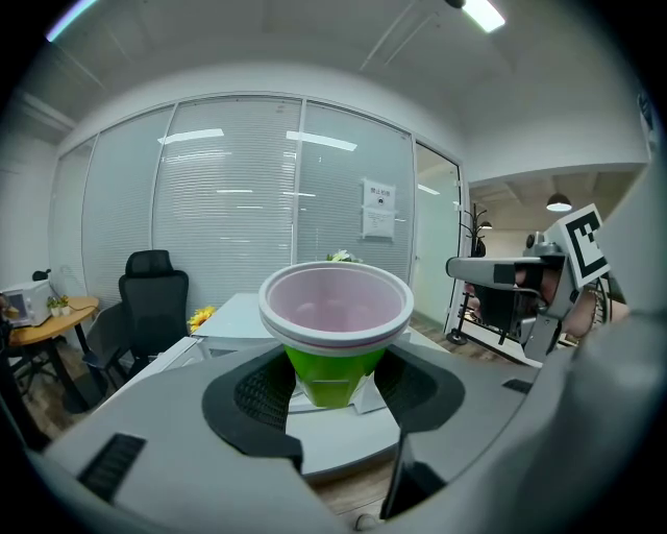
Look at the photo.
If you measured straight from the green cup at pixel (335, 312) to the surface at (335, 163) with a ruler, what would you get? (Unit: inches) Just the number. Answer: 52.2
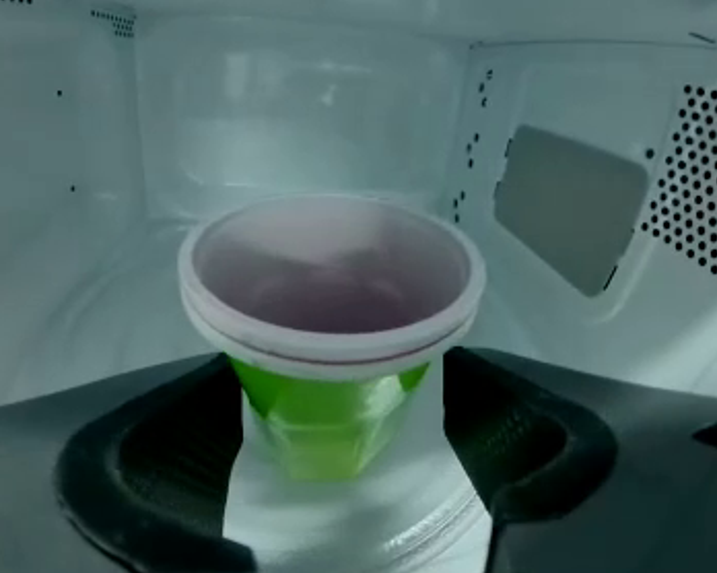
If you measured straight from the surface at (229, 52) to the surface at (340, 231) with a ruler, what would you get? (Unit: inches) Just the number. Answer: 10.5
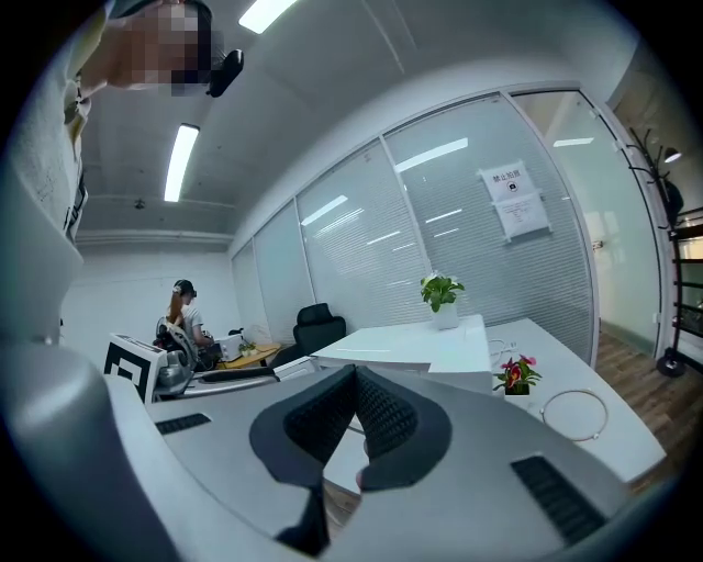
If you measured straight from the surface at (421, 271) to the surface at (358, 313) with a ruler, what would you get? (Unit: inches) Just the number. Answer: 24.7
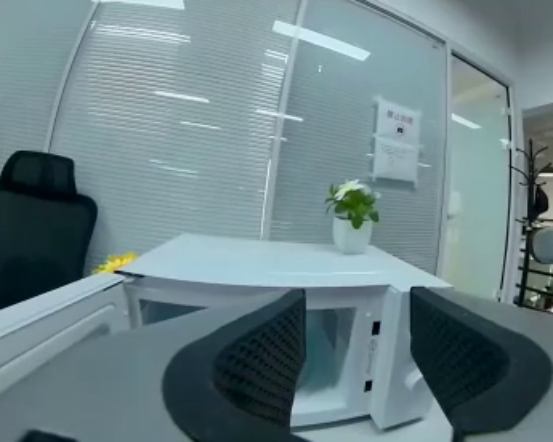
If you measured straight from the microwave at pixel (343, 353) to the surface at (191, 77) with a ruler, what would you get? (Unit: inches) Just the number. Answer: 48.8
